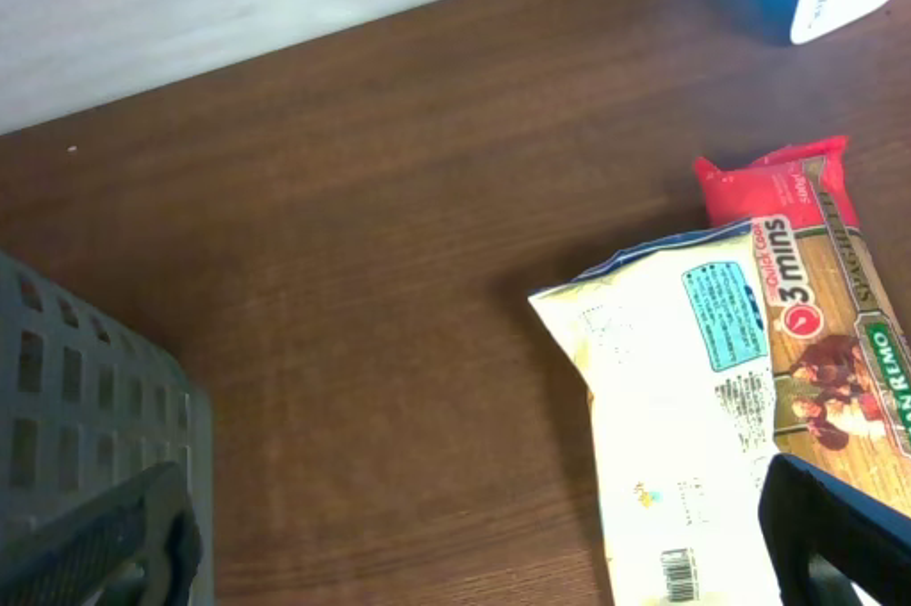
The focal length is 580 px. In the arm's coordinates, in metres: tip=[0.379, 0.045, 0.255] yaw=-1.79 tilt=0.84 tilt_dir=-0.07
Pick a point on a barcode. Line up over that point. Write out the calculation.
Barcode: pixel (678, 560)
Where the gripper would land: (551, 507)
Offset right in the image: about 0.067 m
Offset up in the image: about -0.027 m
Image right, in the arm's axes = (cos(yaw), sin(yaw)) = (cos(-1.79), sin(-1.79)) = (-0.217, -0.976)
Image up, in the arm's axes = (-sin(yaw), cos(yaw)) = (0.976, -0.217)
Move = offset right * image right + offset up * image up = 0.067 * (-0.217, -0.976) + (-0.027) * (0.976, -0.217) = (-0.041, -0.060) m
Target = tip + move = (0.379, 0.045) + (-0.041, -0.060) = (0.338, -0.015) m
Distance to move = sqrt((-0.041)^2 + (-0.060)^2) = 0.073 m
Already lined up (within 0.02 m)? 0.073 >= 0.02, so no
